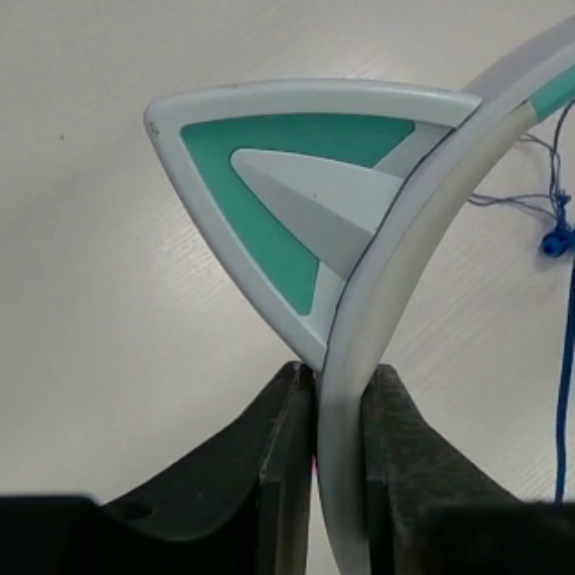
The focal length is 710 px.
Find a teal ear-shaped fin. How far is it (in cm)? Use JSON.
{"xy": [285, 171], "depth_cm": 11.3}
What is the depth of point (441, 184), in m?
0.113
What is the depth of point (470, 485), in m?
0.083
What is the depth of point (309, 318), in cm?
12.0
